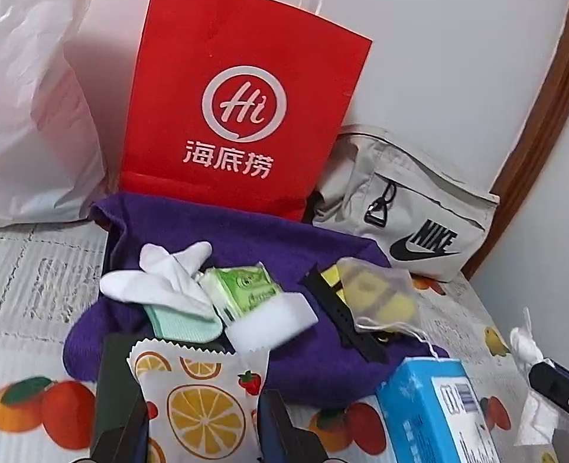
Operator: Do you see a green tissue pack anywhere?
Robot: Yes.
Operator: Point to the blue box, then give the depth in millimeters.
Robot: (444, 429), 240 millimeters
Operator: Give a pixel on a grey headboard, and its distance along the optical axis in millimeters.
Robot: Not visible.
Operator: At which pixel can you see the purple towel, and how far away, in millimeters?
Robot: (273, 252), 428 millimeters
Operator: Give a pixel on a grey Nike pouch, and its distance along the optical axis in millimeters.
Robot: (409, 210), 479 millimeters
